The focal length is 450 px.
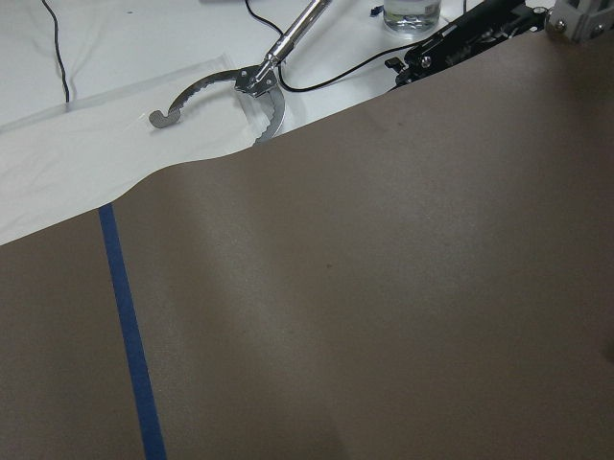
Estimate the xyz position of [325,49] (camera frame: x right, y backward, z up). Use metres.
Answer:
(0.023, -0.553, 0.227)

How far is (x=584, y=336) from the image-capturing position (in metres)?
0.226

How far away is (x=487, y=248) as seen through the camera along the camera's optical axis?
0.855 ft

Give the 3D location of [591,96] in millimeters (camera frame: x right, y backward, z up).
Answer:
(201, -315, 97)

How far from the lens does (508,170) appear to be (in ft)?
0.948

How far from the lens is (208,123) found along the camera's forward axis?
502 mm

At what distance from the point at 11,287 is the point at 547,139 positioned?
0.365 m

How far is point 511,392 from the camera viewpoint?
0.217 metres

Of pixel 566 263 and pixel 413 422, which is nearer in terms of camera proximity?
pixel 413 422

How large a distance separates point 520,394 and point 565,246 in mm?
92

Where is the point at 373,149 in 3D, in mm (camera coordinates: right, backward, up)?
(46, -313, 58)

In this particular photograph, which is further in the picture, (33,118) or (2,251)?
(33,118)

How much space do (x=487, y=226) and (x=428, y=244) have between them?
38 mm

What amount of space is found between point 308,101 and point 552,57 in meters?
0.250

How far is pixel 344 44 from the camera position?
555 mm

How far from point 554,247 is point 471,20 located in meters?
0.294

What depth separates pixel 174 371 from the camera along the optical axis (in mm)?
244

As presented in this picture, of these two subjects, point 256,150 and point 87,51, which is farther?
point 87,51

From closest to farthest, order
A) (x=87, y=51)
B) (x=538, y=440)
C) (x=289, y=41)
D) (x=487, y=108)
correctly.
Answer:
1. (x=538, y=440)
2. (x=487, y=108)
3. (x=289, y=41)
4. (x=87, y=51)

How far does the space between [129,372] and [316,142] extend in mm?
193

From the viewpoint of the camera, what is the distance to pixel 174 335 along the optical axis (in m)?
0.255

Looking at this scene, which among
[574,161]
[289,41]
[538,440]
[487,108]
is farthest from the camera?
[289,41]

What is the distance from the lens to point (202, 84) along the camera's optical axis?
0.514m
